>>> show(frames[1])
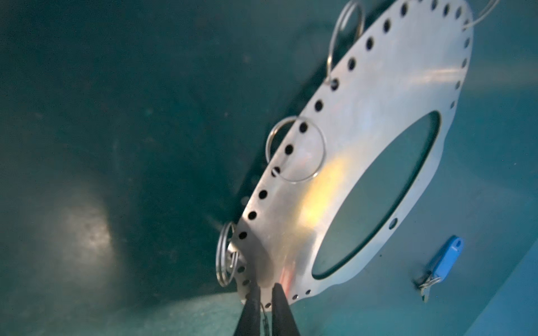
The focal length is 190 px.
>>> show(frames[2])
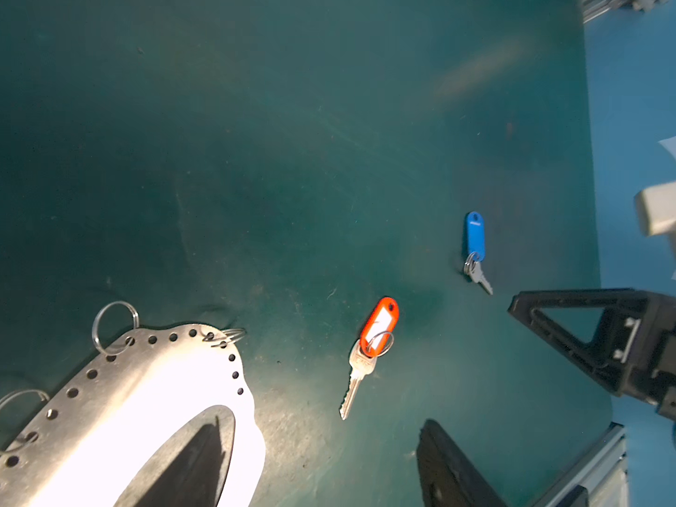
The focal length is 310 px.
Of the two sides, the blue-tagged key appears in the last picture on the right.
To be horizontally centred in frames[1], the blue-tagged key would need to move left.
